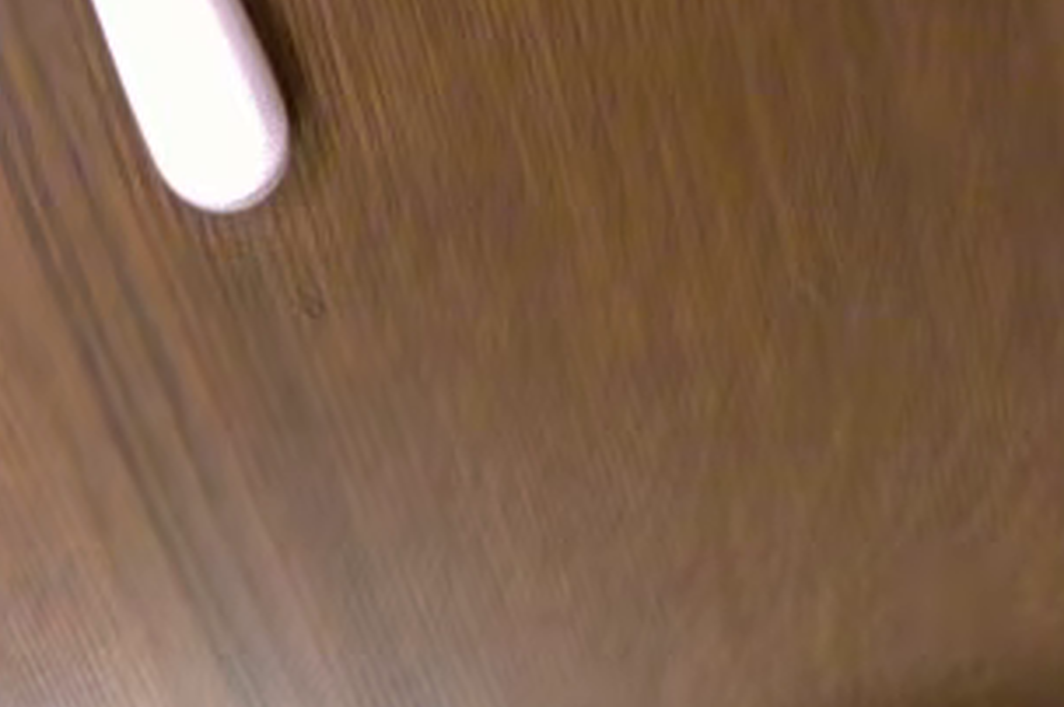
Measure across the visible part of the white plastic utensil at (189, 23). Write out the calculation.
Physical span ~ 2.1 cm
Endpoints: (113, 54), (240, 4)
Span in the image = sqrt((240 - 113)**2 + (54 - 4)**2) = 136 px
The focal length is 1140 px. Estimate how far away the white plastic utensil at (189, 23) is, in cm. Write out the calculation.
Distance from the camera = focal length * physical span / span in the image = 1140 * 2.1 / 136 = 17.6 cm
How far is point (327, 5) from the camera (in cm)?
17.3
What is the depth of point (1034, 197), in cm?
17.9
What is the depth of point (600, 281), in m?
0.187
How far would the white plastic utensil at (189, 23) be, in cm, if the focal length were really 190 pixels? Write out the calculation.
Distance from the camera = focal length * physical span / span in the image = 190 * 2.1 / 136 = 2.9 cm
